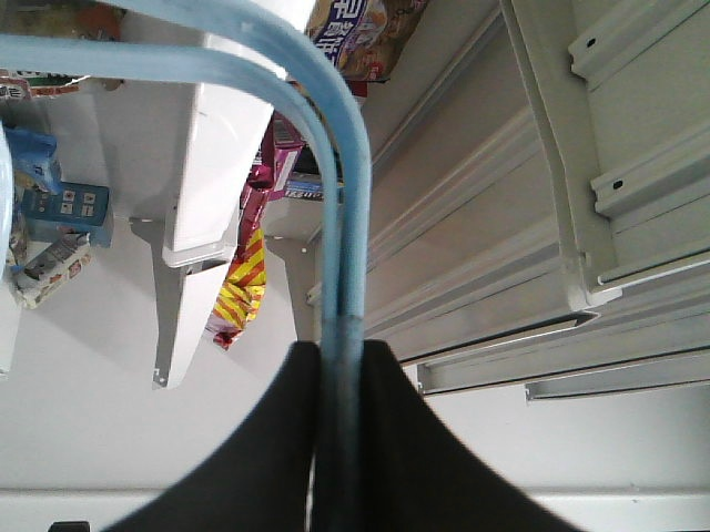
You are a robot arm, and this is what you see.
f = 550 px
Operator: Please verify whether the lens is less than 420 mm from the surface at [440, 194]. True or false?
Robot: False
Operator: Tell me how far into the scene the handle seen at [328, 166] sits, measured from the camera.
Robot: Roughly 107 mm
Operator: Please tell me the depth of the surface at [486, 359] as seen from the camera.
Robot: Roughly 1068 mm
